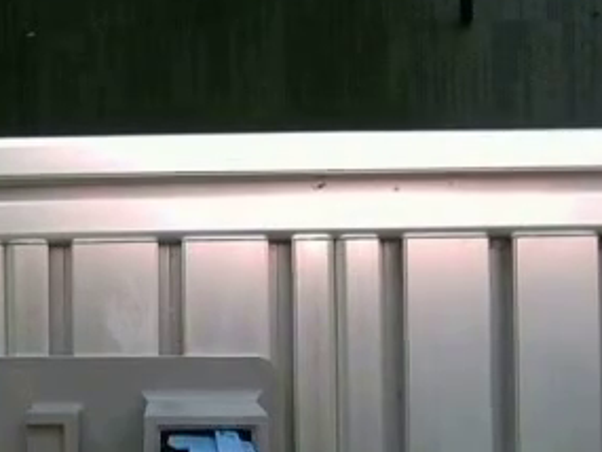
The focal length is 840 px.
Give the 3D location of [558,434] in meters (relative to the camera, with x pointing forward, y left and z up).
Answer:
(0.314, -0.092, -0.075)

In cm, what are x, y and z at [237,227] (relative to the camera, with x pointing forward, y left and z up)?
(30.2, 2.3, -0.1)

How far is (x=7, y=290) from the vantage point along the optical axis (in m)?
0.288

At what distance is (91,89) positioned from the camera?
1105mm

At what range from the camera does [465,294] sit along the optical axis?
31.3 centimetres

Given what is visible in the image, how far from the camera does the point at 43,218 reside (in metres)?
0.291

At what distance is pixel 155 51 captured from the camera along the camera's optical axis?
1122 mm

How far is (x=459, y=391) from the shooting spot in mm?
310

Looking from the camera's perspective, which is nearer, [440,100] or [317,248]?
[317,248]

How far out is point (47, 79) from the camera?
3.602 feet

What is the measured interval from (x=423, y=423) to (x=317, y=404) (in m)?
0.039

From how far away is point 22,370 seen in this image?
27.9 cm

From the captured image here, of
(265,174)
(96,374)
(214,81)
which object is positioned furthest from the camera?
(214,81)

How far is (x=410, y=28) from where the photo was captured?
117.7 centimetres

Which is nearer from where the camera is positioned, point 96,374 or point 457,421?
point 96,374

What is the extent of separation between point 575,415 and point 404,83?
0.892 meters

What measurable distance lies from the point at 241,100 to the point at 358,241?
84.9cm

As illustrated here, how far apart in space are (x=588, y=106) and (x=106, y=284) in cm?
103.7

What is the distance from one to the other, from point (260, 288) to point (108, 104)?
0.861m

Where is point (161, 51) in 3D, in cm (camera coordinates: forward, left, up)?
(112.3, 18.7, 23.2)

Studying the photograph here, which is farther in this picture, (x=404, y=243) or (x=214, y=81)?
(x=214, y=81)

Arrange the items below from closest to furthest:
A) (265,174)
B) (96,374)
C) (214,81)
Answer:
(96,374)
(265,174)
(214,81)

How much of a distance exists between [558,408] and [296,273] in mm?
107
